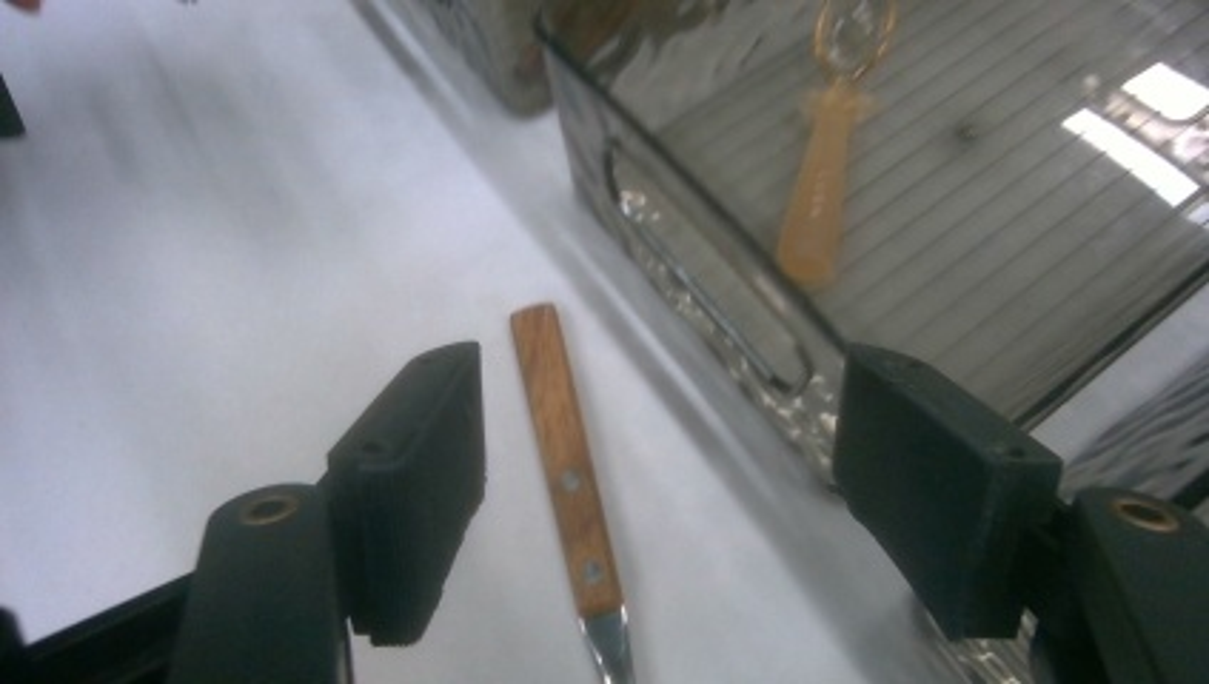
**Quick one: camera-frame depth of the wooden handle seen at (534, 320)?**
20.7 cm

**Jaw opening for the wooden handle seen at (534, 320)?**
1.4 cm

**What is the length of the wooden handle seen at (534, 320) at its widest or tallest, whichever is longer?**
9.6 cm

